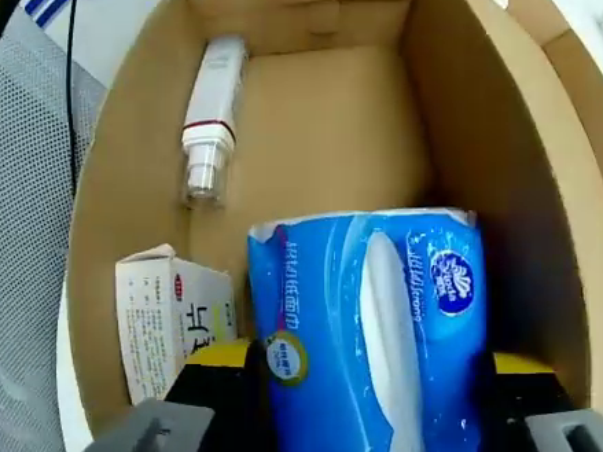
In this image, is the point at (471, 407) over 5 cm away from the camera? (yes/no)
yes
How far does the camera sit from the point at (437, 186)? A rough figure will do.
15 cm
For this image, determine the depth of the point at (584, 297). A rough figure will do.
5 cm
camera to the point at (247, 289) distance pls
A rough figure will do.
15 cm
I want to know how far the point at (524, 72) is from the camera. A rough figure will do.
8 cm
